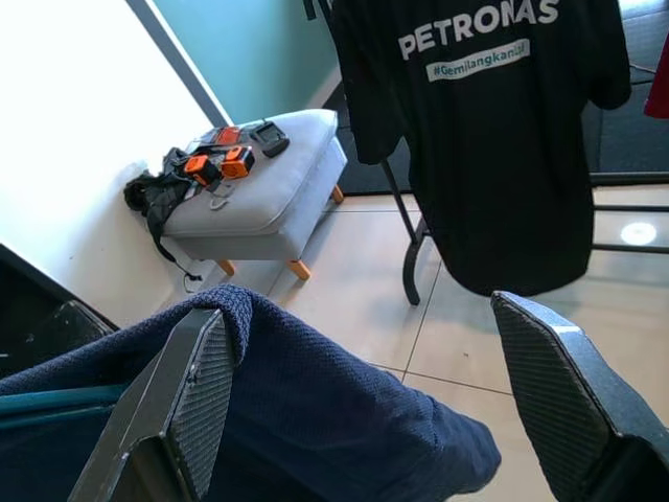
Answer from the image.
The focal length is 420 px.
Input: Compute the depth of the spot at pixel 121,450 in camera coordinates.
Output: Depth: 6.4 centimetres.
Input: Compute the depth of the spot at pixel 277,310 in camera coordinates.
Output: Depth: 11.3 centimetres.
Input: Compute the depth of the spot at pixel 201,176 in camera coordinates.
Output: Depth: 121.3 centimetres.
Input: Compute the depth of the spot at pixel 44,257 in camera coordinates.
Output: Depth: 114.3 centimetres.
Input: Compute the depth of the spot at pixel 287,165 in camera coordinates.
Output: Depth: 116.8 centimetres.
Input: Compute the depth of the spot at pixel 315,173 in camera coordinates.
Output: Depth: 123.8 centimetres.
